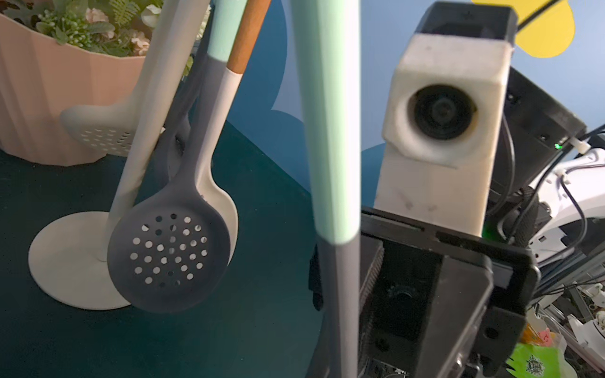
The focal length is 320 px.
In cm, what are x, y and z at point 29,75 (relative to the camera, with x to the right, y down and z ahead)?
(-28.2, -11.1, 37.4)

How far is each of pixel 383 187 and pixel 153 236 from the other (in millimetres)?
219

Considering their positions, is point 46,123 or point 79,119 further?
point 46,123

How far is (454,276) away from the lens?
12.3 cm

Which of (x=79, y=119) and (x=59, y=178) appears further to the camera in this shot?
(x=59, y=178)

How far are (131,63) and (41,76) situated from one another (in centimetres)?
8.6

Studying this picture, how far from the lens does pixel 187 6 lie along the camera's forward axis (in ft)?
0.841

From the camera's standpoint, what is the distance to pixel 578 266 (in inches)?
15.90

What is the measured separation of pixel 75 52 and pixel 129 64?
0.052 meters

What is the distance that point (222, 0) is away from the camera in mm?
220

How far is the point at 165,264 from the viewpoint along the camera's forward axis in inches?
11.87

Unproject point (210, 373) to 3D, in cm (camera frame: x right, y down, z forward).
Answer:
(-10.7, 20.6, 38.0)

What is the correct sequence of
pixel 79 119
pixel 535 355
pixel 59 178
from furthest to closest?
pixel 535 355 > pixel 59 178 > pixel 79 119

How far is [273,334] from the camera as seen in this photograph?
0.458 metres

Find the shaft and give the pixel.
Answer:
[339,331]

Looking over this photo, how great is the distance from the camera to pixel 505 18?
5.02 inches

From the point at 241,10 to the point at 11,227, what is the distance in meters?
0.357

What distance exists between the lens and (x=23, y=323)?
0.332 meters
